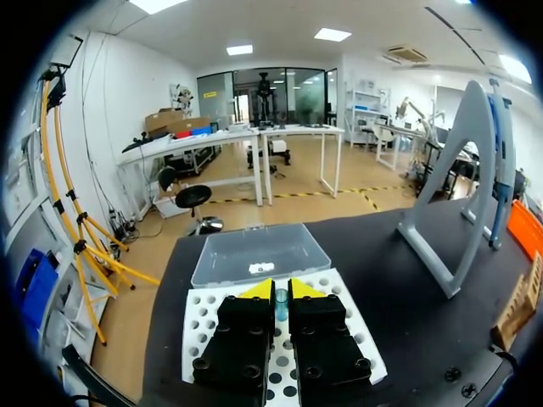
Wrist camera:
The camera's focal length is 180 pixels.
**Question:** farther from camera: point (159,95) than the white tip box at (204,326)?
(1) No (2) Yes
**Answer:** 2

**Question:** Point (274,160) farther than point (209,215) by?
(1) 5.47 meters (2) 1.35 meters (3) 2.72 meters
**Answer:** 2

**Question:** Find the depth of point (351,275).
(1) 0.21 meters (2) 0.38 meters
**Answer:** 1

**Question:** From this vantage point, how far off is point (352,243)?
(1) 0.13 meters (2) 1.02 meters (3) 0.51 meters (4) 0.26 meters
**Answer:** 4

